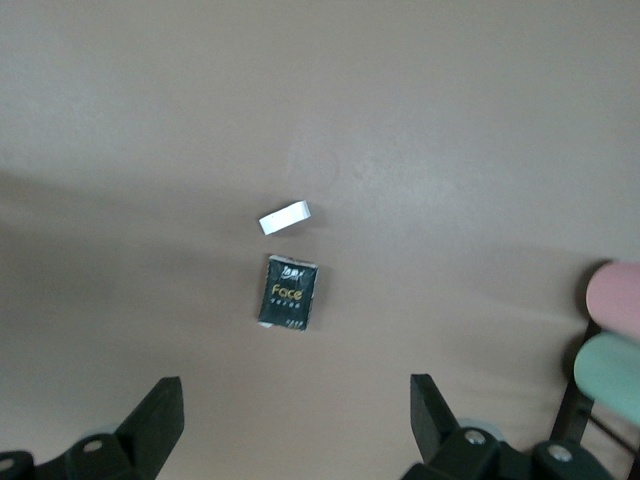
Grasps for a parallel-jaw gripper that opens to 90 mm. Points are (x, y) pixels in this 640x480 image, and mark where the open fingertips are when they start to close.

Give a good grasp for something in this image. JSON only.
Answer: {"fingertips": [[277, 200], [292, 233]]}

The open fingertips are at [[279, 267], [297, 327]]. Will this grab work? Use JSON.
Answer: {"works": false, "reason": "finger_hits_object"}

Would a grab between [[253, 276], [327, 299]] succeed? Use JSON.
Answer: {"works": true}

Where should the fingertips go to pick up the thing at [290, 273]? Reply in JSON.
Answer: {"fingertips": [[257, 285], [322, 297]]}

